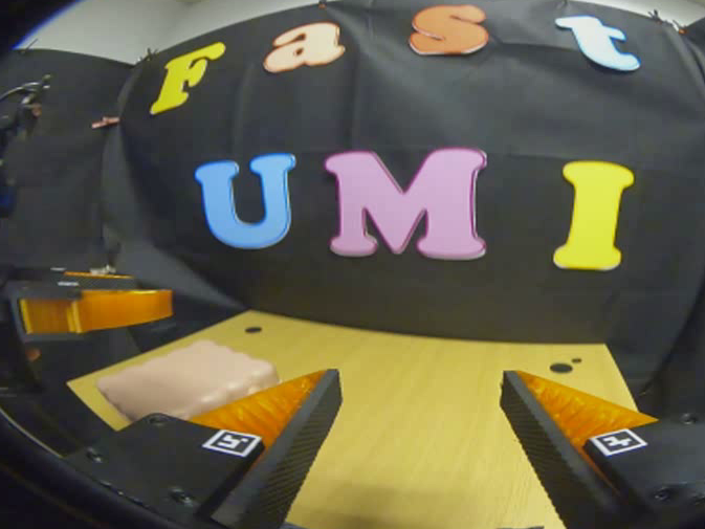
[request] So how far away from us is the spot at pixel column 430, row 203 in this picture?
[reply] around 71.5 centimeters
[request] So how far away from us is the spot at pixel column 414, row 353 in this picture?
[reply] around 78.4 centimeters
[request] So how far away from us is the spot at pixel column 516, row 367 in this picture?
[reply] around 65.4 centimeters
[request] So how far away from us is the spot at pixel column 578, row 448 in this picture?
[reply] around 5.9 centimeters
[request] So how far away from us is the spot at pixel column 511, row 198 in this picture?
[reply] around 64.1 centimeters
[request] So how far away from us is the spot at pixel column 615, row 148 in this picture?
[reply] around 48.9 centimeters
